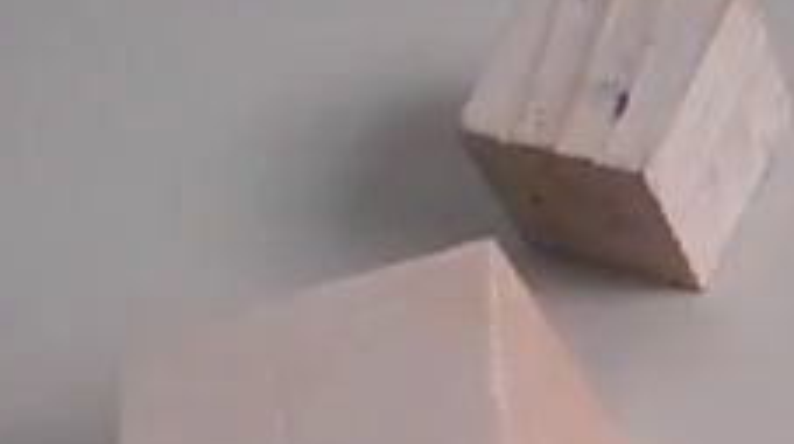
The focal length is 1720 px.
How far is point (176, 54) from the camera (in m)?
0.502
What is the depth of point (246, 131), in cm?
47.7
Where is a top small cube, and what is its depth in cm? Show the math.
Pixel: (627, 113)
Edges: (495, 54), (767, 166)
Size in pixels = sqrt((767 - 495)**2 + (166 - 54)**2) = 294 px
True size ~ 6.7 cm
Depth = focal length * true size / size in pixels = 1720 * 6.7 / 294 = 39.2 cm
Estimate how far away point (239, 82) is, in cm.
48.7
